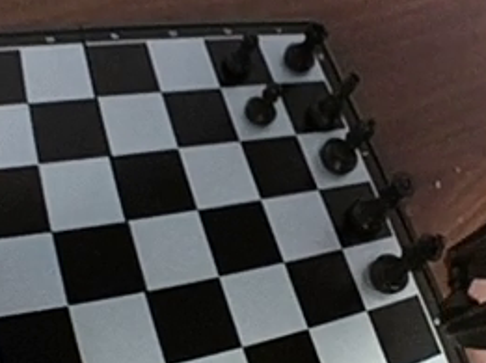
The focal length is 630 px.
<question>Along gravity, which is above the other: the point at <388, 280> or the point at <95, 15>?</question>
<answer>point at <388, 280></answer>
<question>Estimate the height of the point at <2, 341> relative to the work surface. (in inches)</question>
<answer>0.7</answer>
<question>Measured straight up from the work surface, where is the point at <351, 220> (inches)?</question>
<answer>0.7</answer>
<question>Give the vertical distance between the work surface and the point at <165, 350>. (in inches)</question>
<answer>0.6</answer>
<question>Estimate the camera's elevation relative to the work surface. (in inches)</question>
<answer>10.1</answer>
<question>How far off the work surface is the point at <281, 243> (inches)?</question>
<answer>0.7</answer>
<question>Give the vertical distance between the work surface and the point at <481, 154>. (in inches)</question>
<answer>0.0</answer>
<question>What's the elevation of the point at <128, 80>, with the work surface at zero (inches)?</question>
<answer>0.6</answer>
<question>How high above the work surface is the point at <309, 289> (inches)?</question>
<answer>0.7</answer>
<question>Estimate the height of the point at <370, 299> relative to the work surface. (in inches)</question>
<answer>0.7</answer>
